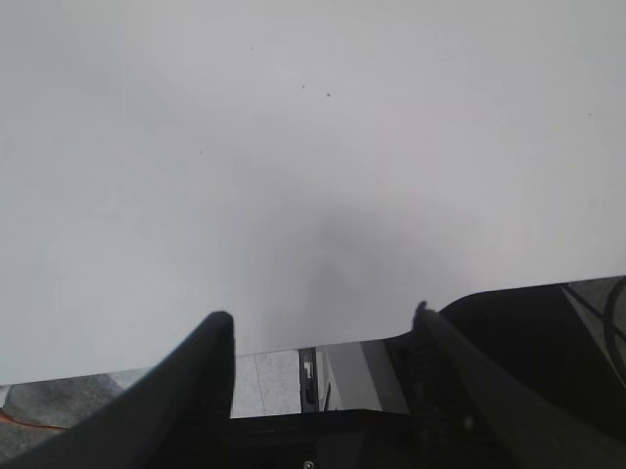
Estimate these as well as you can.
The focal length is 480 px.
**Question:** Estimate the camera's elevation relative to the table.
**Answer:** 28.7 cm

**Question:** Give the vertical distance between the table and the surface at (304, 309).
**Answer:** 0.0 cm

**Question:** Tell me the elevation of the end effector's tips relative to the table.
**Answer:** 17.6 cm

